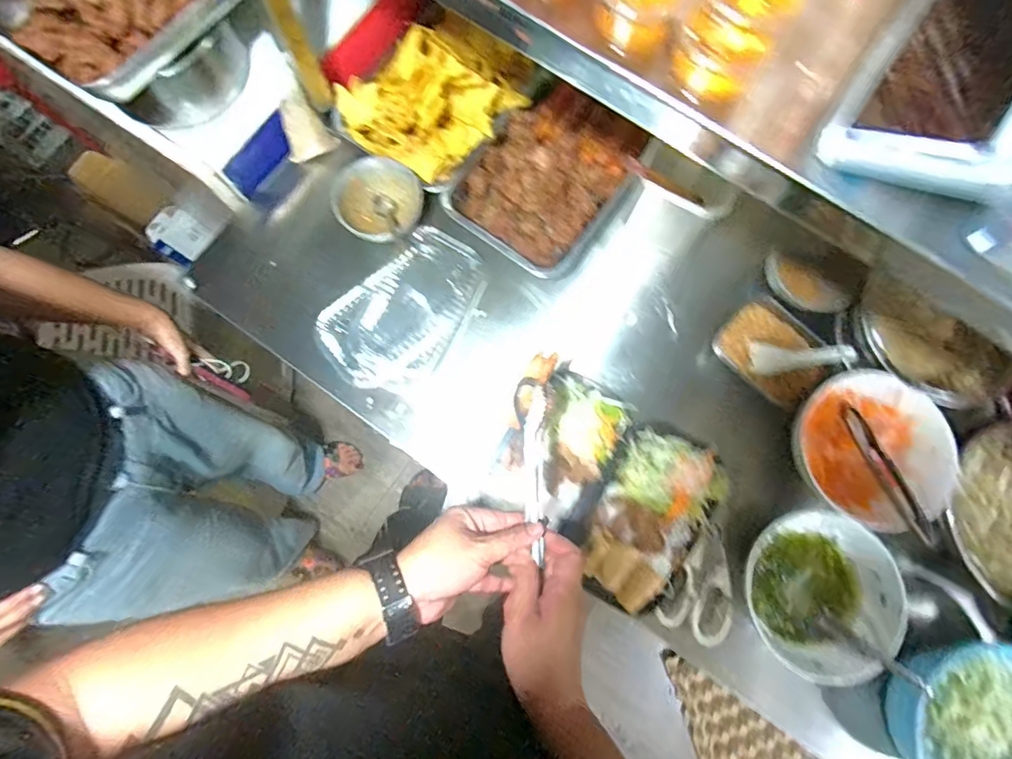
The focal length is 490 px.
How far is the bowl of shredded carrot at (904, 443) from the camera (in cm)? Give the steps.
Edge pixels: (793, 451), (957, 451)
Physical size: about 19.9 cm
Apparent size = 957 - 793 = 164 px
Depth = focal length * physical size / apparent size = 490 * 19.9 / 164 = 59.5 cm
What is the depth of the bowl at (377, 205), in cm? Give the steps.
Edge pixels: (330, 198), (424, 198)
Physical size: about 12.9 cm
Apparent size = 424 - 330 = 94 px
Depth = focal length * physical size / apparent size = 490 * 12.9 / 94 = 67.2 cm
